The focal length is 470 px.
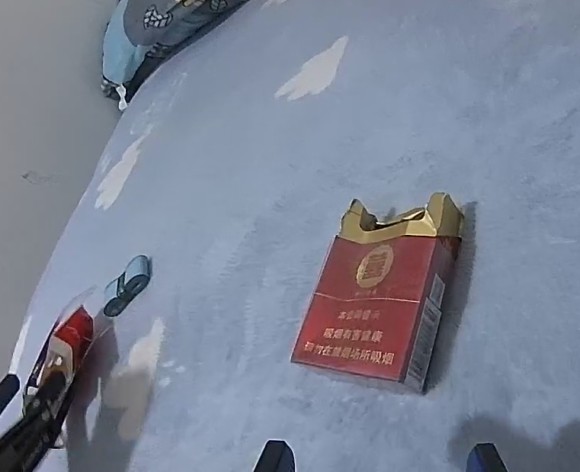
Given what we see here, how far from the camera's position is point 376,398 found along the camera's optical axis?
185mm

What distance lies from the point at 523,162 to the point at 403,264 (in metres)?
0.080

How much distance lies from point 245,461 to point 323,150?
0.201 meters

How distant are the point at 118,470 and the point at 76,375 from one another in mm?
164

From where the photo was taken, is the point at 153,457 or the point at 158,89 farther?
the point at 158,89

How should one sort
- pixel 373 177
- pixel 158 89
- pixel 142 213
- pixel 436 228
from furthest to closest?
pixel 158 89
pixel 142 213
pixel 373 177
pixel 436 228

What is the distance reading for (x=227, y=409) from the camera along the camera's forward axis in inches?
9.68

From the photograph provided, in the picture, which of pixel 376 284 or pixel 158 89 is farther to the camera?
pixel 158 89

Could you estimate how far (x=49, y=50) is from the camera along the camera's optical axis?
83.8cm

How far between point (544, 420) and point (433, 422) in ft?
0.145

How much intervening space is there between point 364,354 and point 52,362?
31.8cm

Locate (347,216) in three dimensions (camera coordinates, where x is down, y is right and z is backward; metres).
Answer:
(-0.010, 0.027, -0.225)

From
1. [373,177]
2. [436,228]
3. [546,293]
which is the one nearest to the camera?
[546,293]

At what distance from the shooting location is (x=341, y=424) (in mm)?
190

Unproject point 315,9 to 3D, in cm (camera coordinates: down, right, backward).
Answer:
(-26.5, 1.9, -50.1)

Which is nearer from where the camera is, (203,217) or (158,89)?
(203,217)

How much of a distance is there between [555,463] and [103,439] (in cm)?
33.4

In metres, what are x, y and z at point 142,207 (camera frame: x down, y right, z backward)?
(-0.036, -0.166, -0.509)

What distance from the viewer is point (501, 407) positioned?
0.484 ft

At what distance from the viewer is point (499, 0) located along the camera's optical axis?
0.288m

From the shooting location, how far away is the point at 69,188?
2.701 feet

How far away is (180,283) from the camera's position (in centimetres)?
35.5

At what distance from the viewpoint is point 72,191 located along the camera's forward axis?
827 millimetres
